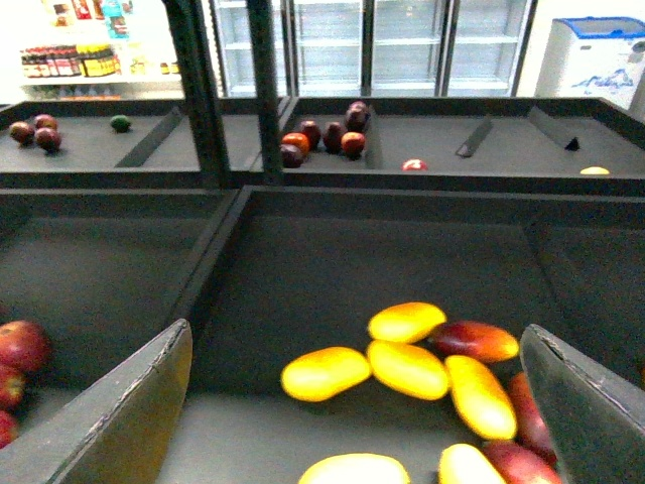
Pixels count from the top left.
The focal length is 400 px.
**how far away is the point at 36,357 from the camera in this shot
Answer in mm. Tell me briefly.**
577mm or so.

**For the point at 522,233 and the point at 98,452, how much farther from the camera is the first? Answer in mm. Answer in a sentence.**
The point at 522,233 is farther by 831mm.

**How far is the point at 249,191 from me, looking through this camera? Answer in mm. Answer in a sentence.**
I'd estimate 977mm.

